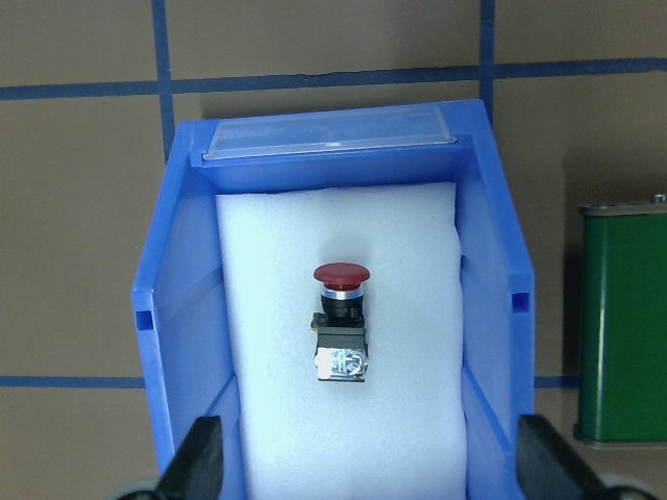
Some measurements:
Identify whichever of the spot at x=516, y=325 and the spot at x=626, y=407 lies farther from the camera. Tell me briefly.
The spot at x=626, y=407, I'd say.

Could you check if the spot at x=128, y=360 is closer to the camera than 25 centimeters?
no

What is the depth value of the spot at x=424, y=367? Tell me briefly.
Somewhere near 35.6 centimeters.

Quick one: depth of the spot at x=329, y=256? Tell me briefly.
About 34.7 centimeters from the camera.

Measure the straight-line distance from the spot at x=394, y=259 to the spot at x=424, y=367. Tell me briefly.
Somewhere around 8.4 centimeters.

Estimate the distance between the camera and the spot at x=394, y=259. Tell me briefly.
Somewhere near 34.4 centimeters.

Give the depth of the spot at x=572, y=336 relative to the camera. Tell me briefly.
37.4 centimeters, roughly.

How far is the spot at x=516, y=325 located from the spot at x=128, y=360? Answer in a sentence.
I get 31.6 centimeters.

